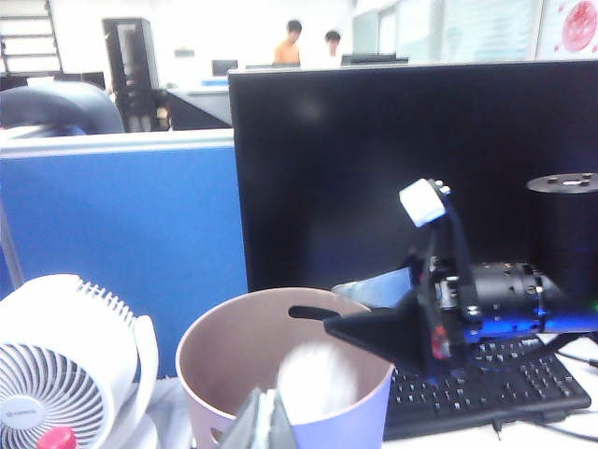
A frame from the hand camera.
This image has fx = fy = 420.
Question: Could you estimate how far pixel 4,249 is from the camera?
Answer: From the viewpoint of this photo, pixel 4,249 is 68.3 centimetres away.

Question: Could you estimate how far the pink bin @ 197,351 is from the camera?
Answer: From the viewpoint of this photo, the pink bin @ 197,351 is 44.0 centimetres away.

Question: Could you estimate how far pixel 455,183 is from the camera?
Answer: From the viewpoint of this photo, pixel 455,183 is 60.0 centimetres away.

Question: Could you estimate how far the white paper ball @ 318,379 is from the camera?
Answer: From the viewpoint of this photo, the white paper ball @ 318,379 is 49.4 centimetres away.

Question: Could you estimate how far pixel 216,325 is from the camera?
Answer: From the viewpoint of this photo, pixel 216,325 is 46.5 centimetres away.

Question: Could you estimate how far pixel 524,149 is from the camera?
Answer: From the viewpoint of this photo, pixel 524,149 is 59.4 centimetres away.

